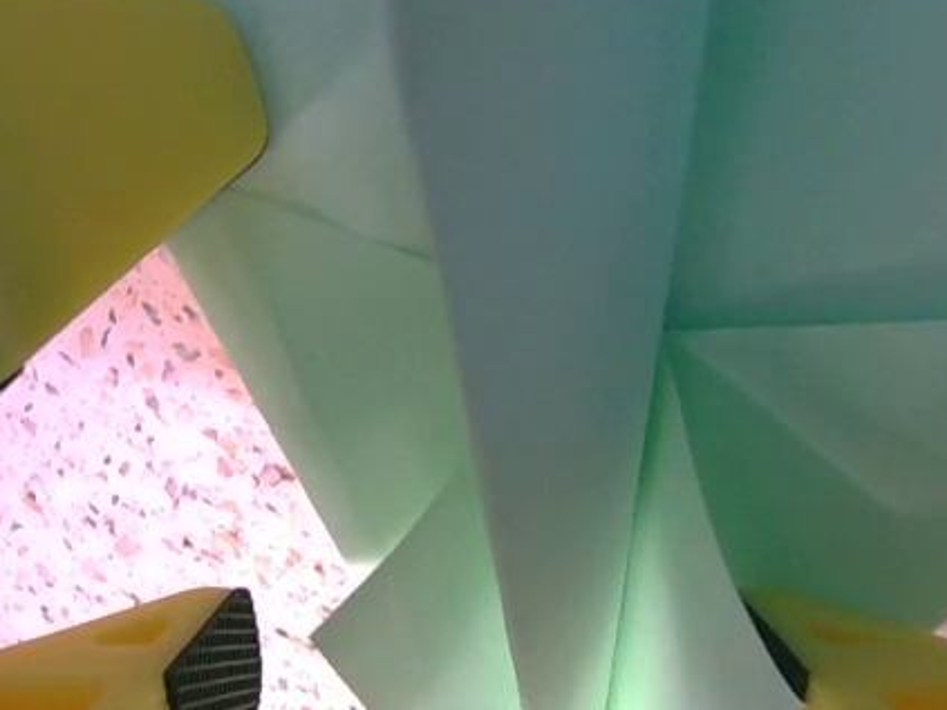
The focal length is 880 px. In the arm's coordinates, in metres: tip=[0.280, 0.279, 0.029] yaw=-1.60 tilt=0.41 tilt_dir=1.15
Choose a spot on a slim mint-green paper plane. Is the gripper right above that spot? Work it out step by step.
Slim mint-green paper plane: at (701, 236)
Where the gripper would land: (542, 532)
Error right in the picture ~ 0.018 m
Error up in the picture ~ 0.040 m
Picture right, in the arm's axes = (cos(yaw), sin(yaw)) = (cos(-1.60), sin(-1.60)) = (-0.029, -1.000)
Picture up, in the arm's axes = (-sin(yaw), cos(yaw)) = (1.000, -0.029)
Move = error right * picture right + error up * picture up = 0.018 * (-0.029, -1.000) + 0.040 * (1.000, -0.029) = (0.039, -0.019) m
Target = tip + move = (0.280, 0.279) + (0.039, -0.019) = (0.319, 0.260) m
Length of the move = sqrt(0.039**2 + (-0.019)**2) = 0.043 m
Lined up (within 0.02 m)? 0.043 >= 0.02, so no
